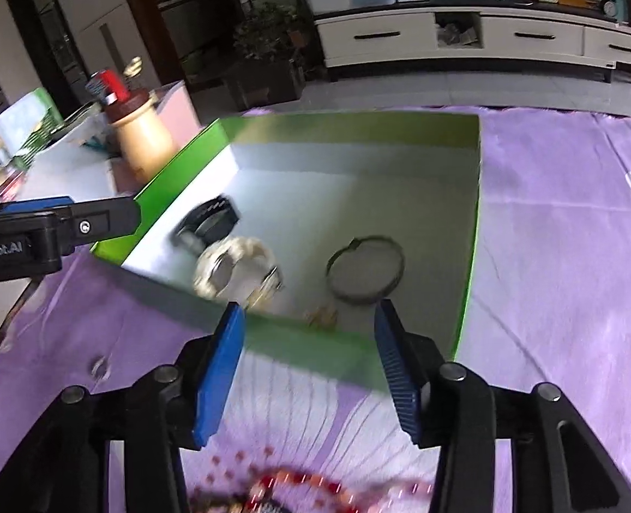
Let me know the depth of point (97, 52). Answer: 2.03 m
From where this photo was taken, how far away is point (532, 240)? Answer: 0.23 m
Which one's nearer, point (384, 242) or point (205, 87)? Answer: Point (384, 242)
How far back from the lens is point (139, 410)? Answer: 0.06 m
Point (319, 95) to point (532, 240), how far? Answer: 1.61 m
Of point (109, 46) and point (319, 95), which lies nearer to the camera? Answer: Point (319, 95)
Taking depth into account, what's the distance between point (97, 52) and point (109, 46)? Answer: 0.17 m
